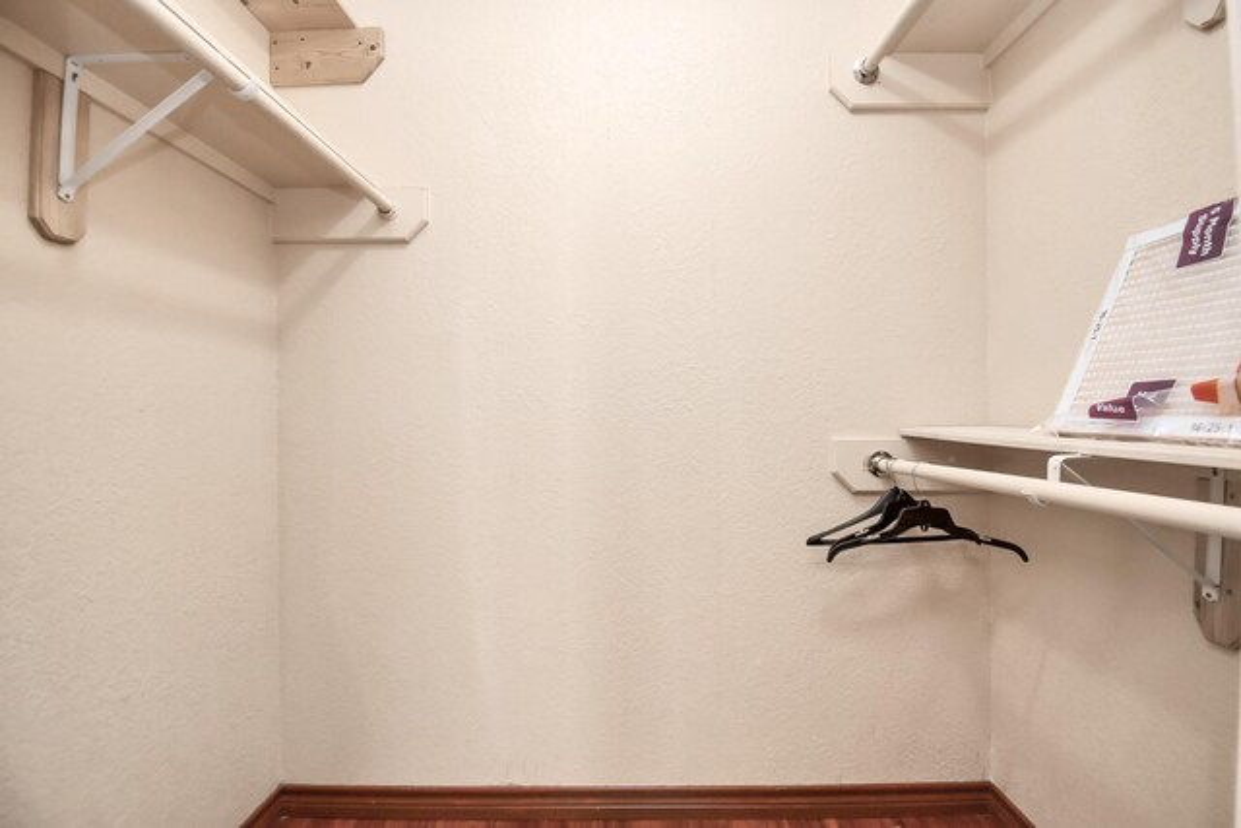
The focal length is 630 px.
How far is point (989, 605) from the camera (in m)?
1.555
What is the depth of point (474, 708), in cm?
156.7
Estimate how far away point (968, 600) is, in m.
1.556
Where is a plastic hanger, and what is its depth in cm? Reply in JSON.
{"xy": [923, 524], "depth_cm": 134.2}
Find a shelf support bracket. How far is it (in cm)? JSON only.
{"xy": [123, 138], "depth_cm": 102.6}
